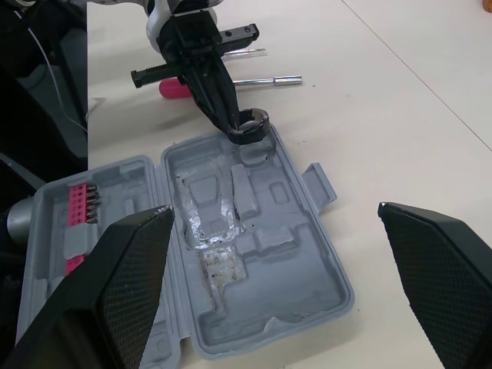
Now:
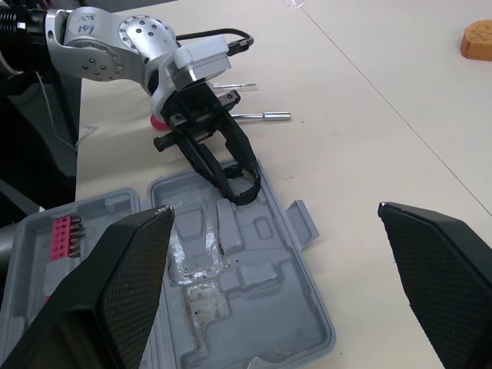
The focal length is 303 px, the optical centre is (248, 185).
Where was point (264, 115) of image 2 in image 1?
[275, 80]
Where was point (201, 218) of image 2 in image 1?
[215, 185]
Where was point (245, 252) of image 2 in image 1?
[261, 217]
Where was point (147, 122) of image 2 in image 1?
[157, 93]
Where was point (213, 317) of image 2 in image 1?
[230, 279]
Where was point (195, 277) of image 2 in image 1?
[211, 241]
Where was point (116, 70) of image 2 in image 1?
moved
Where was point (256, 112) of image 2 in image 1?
[266, 77]
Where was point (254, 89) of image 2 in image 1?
[264, 54]
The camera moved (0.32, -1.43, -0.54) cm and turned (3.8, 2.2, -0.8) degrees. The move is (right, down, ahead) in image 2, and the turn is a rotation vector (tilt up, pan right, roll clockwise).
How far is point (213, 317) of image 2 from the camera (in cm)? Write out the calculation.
Match in image 1: (230, 279)
Lens distortion: small
Corrected for the turn = (230, 279) rotated by (-3.8, -2.2, 0.8) degrees = (216, 302)
Shift in y = 302 - 317 = -15 px
Pixels from centre = 302 - 185 = 117 px
Depth = (focal length * move down - pixels from centre * move ahead) / shift = (303 * (-1.43) - 117 * (-0.54)) / (-15) = (-433.29 - (-63.18)) / (-15) = -370.11 / (-15) = 24.7 cm
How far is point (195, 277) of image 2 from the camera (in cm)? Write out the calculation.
Match in image 1: (211, 241)
Lens distortion: small
Corrected for the turn = (211, 241) rotated by (-3.8, -2.2, 0.8) degrees = (198, 262)
Shift in y = 262 - 277 = -15 px
Pixels from centre = 262 - 185 = 77 px
Depth = (focal length * move down - pixels from centre * move ahead) / shift = (303 * (-1.43) - 77 * (-0.54)) / (-15) = (-433.29 - (-41.58)) / (-15) = -391.71 / (-15) = 26.1 cm
